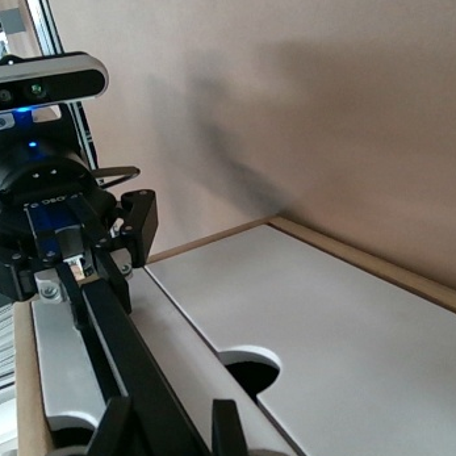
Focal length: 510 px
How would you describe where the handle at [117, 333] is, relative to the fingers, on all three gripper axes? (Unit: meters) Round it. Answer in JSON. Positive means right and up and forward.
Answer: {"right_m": -0.03, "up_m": 0.02, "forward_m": 0.04}
